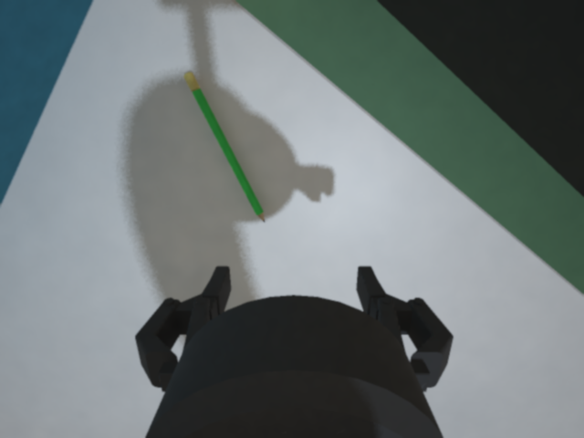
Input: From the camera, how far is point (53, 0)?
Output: Looks like 38.2 cm.
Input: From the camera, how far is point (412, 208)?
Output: Looks like 27.9 cm.
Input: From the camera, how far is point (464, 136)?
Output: Looks like 97.3 cm.
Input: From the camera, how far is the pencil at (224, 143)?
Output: Looks like 25.2 cm.
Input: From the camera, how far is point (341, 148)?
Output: Looks like 26.0 cm.
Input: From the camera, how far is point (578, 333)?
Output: Looks like 32.7 cm.
